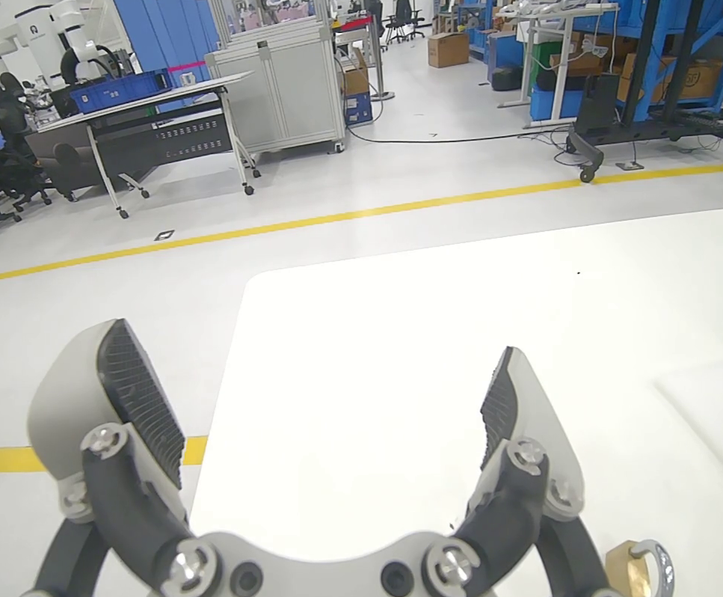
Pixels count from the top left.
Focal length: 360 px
[request] Tell me the distance from the viewpoint to the spot at (506, 176). Answer in metres. Leave out the unit.
[reply] 2.38
[request] Give the range difference of the spot at (149, 192) relative to the spot at (451, 259). Answer in metres. Leave out the unit.
[reply] 2.66
[request] Looking at this photo, would you say the spot at (437, 486) is nearer to the camera than the spot at (643, 236)? Reply YES or NO.
[reply] YES
[request] What's the camera's distance to the spot at (641, 203)? Answer in metres. Leave out the unit.
[reply] 1.93
[request] What's the distance to the spot at (220, 242) from the camera position? Answer in metres. Leave out the unit.
[reply] 2.23
